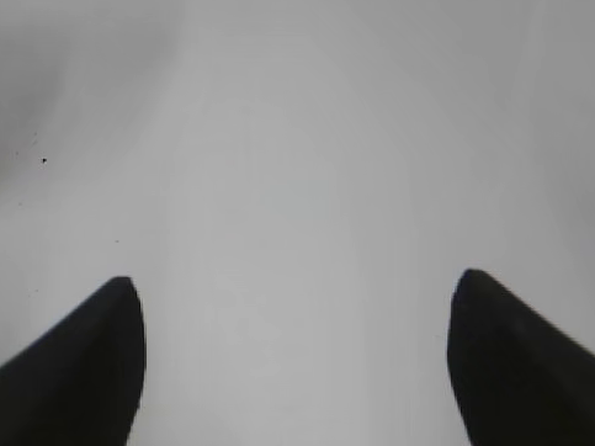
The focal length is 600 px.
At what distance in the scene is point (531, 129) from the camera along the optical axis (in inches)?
17.95

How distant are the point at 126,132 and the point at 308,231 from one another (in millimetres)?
160

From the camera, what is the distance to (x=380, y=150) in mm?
444

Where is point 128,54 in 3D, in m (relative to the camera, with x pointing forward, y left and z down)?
(0.497, 0.139, -0.139)

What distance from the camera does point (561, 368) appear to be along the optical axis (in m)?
0.084

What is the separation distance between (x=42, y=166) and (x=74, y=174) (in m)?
0.025

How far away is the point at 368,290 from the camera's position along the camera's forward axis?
1.259 ft

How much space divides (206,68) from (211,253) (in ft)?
0.569

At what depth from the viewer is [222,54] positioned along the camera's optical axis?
19.62 inches

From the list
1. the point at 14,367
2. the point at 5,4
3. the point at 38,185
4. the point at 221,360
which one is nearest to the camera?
the point at 14,367

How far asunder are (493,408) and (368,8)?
0.485 meters

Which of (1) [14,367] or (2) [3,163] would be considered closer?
(1) [14,367]

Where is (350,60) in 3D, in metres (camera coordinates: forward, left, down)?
(0.495, -0.044, -0.134)

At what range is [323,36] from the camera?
20.14 inches

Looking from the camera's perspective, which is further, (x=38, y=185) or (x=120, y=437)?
(x=38, y=185)

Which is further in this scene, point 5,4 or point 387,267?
point 5,4

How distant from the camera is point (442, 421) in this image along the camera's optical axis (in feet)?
1.119

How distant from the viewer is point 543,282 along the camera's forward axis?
0.388m

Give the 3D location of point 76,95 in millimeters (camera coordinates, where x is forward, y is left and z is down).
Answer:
(472, 172, -99)

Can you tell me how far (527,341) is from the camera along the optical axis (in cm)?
9.1

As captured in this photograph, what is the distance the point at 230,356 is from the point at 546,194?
24.5 cm

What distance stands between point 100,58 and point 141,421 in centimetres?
29.8

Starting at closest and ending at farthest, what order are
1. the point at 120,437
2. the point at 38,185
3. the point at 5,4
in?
the point at 120,437
the point at 38,185
the point at 5,4
